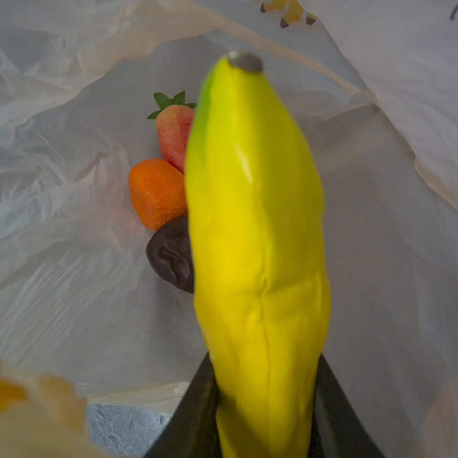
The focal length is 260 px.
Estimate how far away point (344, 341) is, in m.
0.212
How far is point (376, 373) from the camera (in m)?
0.204
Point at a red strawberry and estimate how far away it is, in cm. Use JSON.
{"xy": [176, 113], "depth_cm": 22.0}
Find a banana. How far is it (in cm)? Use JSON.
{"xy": [262, 388], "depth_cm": 6.1}
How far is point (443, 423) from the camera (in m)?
0.191
